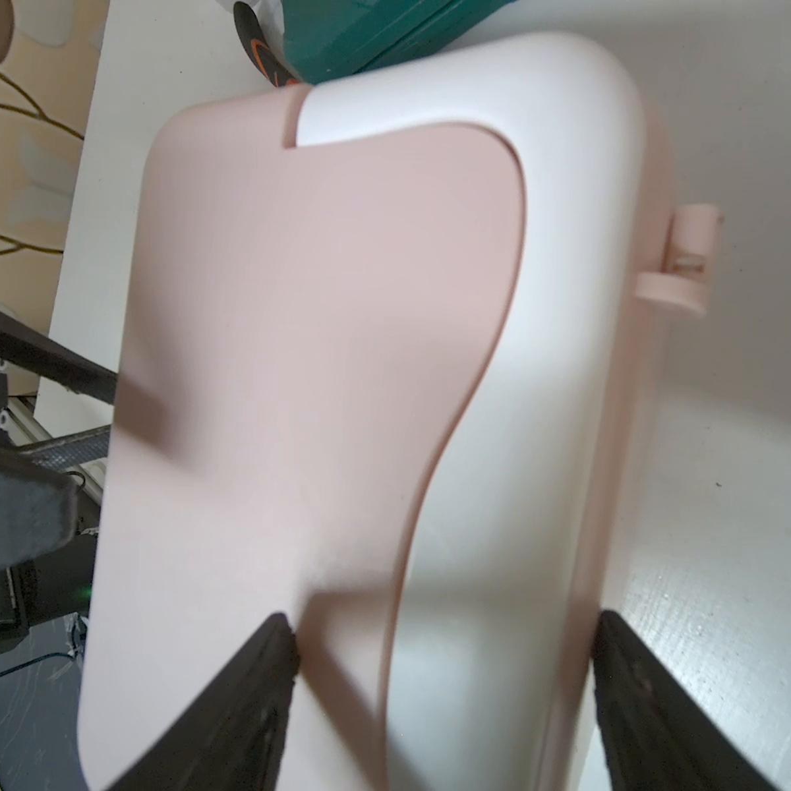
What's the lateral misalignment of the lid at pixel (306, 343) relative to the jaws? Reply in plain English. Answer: It comes to 2.9cm to the left.
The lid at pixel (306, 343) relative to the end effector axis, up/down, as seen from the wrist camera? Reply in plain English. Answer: Approximately 5.2cm up.
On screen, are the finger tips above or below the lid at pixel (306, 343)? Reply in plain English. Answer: In the shot, the finger tips are below the lid at pixel (306, 343).
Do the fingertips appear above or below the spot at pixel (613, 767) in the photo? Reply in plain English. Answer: The fingertips appear above the spot at pixel (613, 767) in the photo.
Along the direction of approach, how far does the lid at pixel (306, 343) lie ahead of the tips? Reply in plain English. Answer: 2.9cm from the fingertips.
